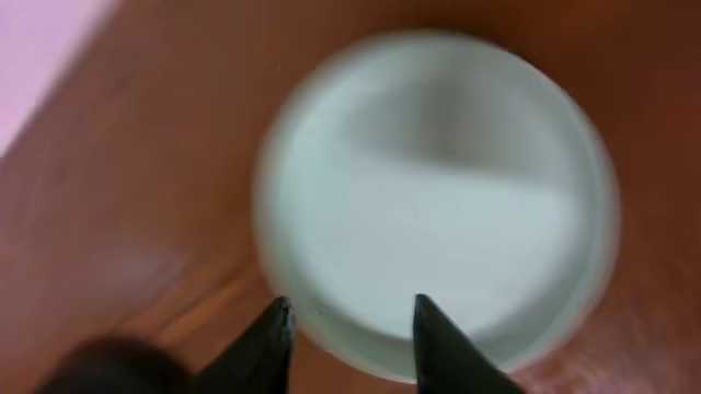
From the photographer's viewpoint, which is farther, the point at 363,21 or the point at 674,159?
the point at 363,21

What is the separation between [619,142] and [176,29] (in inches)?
14.07

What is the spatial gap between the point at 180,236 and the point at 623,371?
31.7 cm

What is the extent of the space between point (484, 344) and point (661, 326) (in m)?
0.081

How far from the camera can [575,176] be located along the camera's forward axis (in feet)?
0.600

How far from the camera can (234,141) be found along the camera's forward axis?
29.0 centimetres

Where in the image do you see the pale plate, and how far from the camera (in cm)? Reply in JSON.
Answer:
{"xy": [439, 187], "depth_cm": 21.3}

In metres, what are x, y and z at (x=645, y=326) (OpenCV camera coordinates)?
(0.144, 0.063, 0.170)

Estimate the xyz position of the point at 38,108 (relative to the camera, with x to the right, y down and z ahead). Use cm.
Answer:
(-36.1, -10.2, 41.2)

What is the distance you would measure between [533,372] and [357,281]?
0.358ft

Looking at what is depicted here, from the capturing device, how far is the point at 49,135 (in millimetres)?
408

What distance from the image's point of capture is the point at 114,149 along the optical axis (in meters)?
0.357

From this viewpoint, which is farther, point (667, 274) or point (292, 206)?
point (292, 206)

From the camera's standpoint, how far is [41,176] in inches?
16.17

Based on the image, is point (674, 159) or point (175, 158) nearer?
point (674, 159)

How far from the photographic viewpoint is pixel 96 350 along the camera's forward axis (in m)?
0.348

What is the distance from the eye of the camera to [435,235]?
0.213 meters

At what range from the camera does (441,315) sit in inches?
3.15
